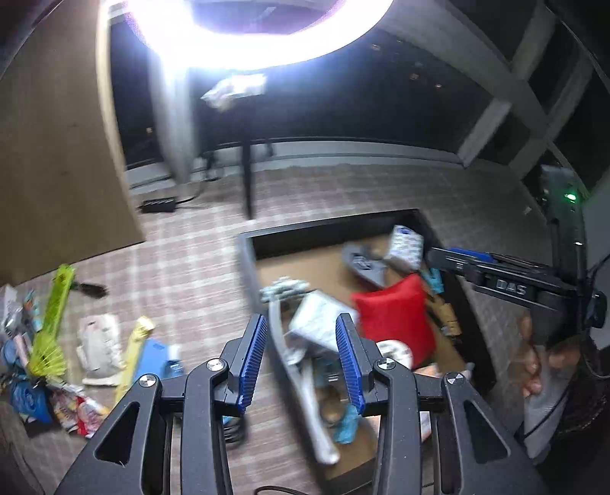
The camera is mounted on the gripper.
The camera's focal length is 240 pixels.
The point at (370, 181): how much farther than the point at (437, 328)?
14.2cm.
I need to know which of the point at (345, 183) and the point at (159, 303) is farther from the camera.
That would be the point at (345, 183).
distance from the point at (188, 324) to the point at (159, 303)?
I get 4.9cm.
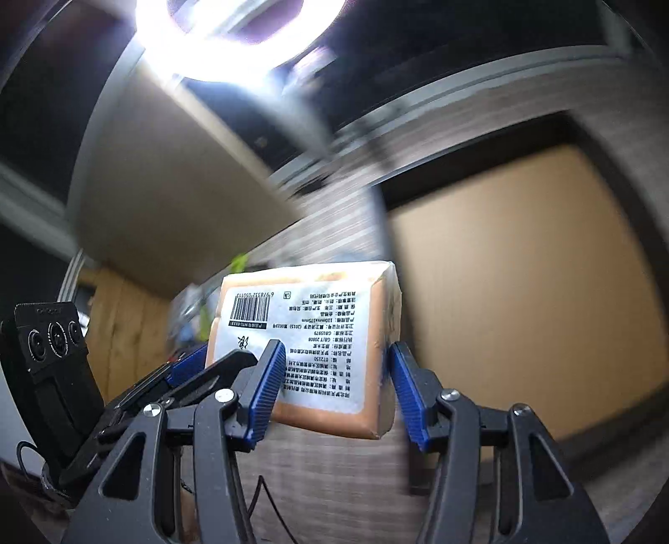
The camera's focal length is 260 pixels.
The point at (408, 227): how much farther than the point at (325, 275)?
21.8cm.
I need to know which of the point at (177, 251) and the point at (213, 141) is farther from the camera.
That would be the point at (177, 251).
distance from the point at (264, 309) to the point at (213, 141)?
I get 31.8cm.
